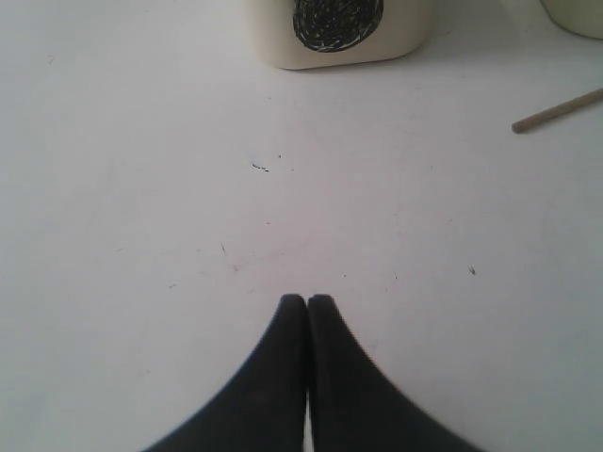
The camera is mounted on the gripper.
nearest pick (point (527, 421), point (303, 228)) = point (527, 421)
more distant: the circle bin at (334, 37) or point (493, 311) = circle bin at (334, 37)
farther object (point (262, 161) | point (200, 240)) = point (262, 161)
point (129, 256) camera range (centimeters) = 26.3
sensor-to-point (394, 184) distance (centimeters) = 28.6
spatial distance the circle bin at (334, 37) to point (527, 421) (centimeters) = 26.2
